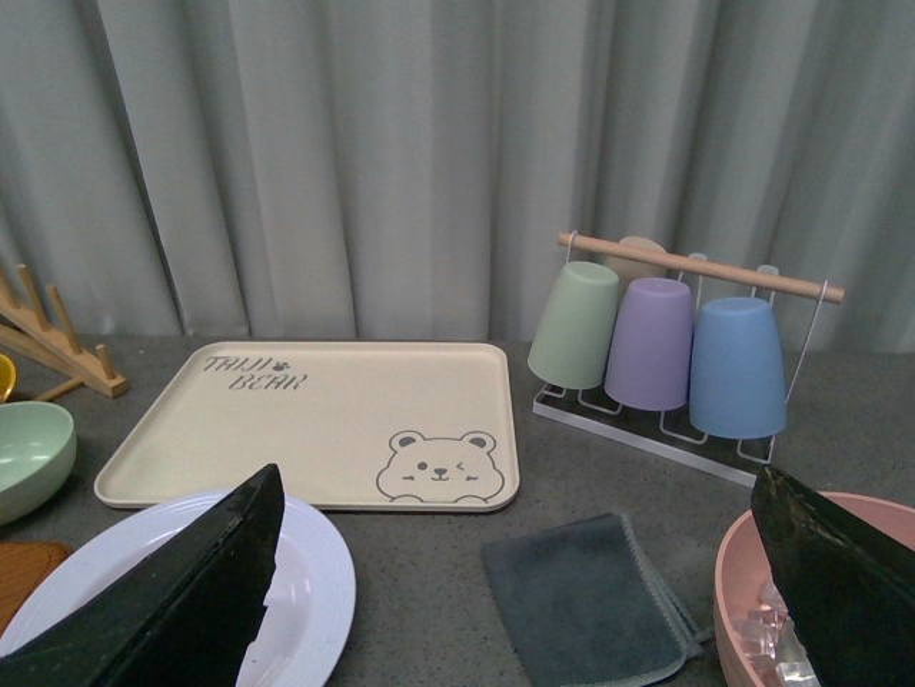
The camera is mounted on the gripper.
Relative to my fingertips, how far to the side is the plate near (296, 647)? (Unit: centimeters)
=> left: 11.3
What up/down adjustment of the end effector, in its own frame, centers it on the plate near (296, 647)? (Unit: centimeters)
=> down: 27.8
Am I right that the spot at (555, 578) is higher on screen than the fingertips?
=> no
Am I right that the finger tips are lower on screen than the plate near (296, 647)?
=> no
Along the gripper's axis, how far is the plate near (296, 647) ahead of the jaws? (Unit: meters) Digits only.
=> 0.143
